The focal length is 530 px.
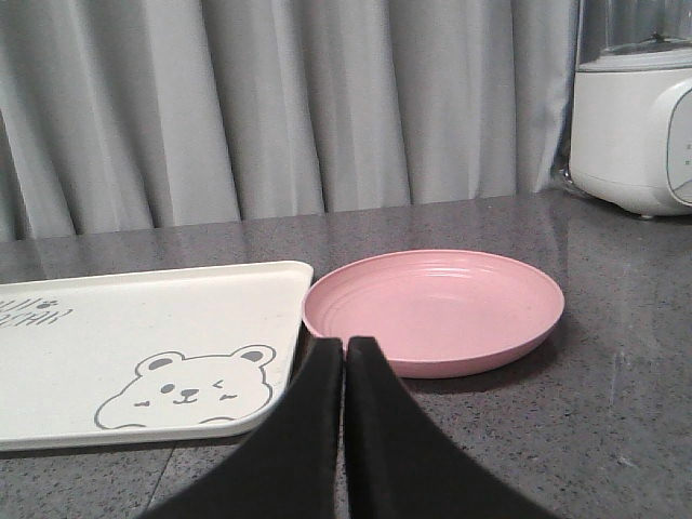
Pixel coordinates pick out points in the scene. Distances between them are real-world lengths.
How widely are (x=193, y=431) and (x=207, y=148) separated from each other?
0.525 m

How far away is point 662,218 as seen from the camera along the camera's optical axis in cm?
62.4

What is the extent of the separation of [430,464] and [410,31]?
74.2cm

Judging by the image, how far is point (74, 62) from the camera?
0.743 metres

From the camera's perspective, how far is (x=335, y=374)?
0.319 feet

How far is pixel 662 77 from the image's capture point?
0.554m

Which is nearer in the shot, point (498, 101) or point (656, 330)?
point (656, 330)

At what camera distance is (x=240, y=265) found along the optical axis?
1.847 ft

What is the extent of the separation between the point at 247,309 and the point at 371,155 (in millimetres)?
378

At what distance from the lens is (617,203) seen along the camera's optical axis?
645mm

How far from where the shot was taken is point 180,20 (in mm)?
712

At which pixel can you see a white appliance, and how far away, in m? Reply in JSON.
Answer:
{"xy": [633, 120], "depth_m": 0.585}

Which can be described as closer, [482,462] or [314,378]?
[314,378]

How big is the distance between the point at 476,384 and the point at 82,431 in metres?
0.249

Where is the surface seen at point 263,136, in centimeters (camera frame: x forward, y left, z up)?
(78.2, 12.0, 15.4)

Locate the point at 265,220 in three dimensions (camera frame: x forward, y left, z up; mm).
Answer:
(803, 121, 34)

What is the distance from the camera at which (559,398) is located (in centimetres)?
32.8

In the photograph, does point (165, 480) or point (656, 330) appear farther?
point (656, 330)
